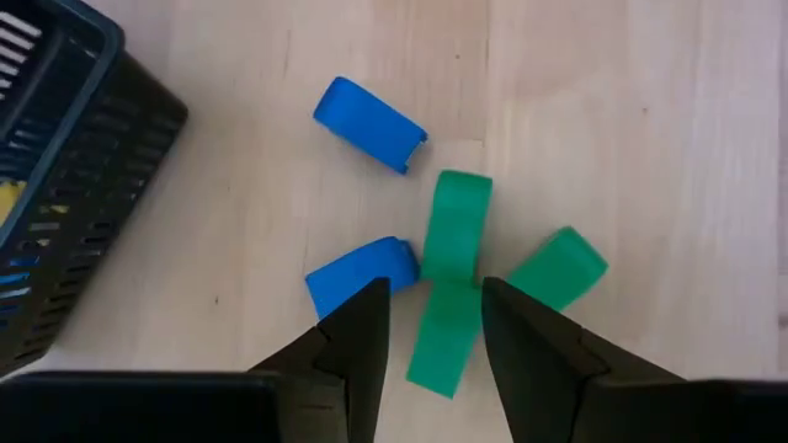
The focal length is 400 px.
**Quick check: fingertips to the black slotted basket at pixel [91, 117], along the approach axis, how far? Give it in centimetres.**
around 3.1 cm

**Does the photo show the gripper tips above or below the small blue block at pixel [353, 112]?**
below

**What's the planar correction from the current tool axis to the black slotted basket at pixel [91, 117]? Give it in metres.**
left: 0.106 m; up: 0.045 m

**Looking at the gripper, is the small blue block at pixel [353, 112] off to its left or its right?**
left

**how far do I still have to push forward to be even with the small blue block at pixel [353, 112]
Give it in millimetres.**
around 48 mm

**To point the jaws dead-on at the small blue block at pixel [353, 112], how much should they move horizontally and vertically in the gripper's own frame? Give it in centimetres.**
left: 2.6 cm; up: 4.5 cm

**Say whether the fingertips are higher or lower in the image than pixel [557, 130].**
lower

